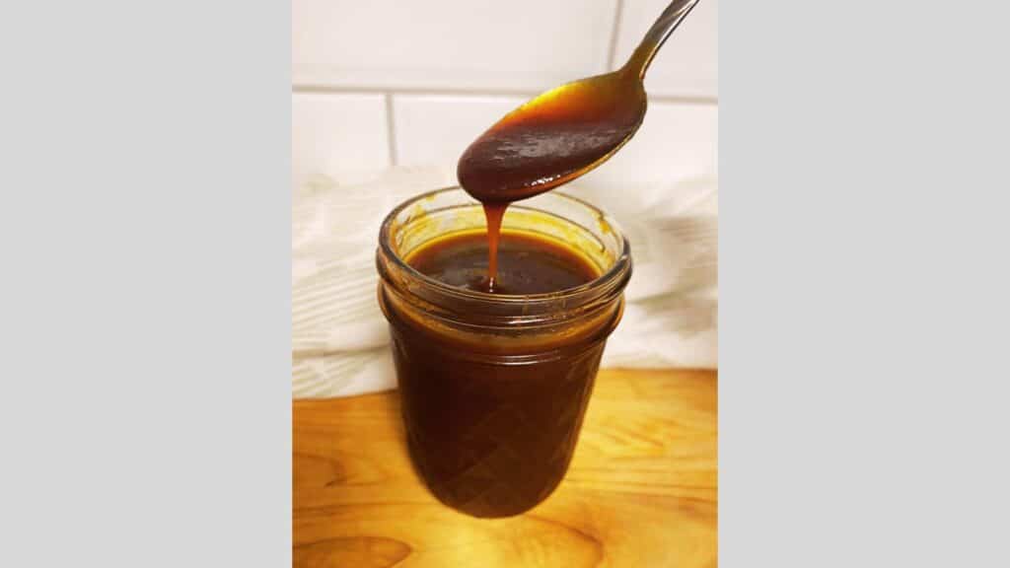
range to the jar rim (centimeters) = 27.1
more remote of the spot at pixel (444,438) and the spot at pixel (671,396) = spot at pixel (671,396)
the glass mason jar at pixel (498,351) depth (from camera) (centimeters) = 27.8
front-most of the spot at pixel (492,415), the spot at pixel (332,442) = spot at pixel (492,415)
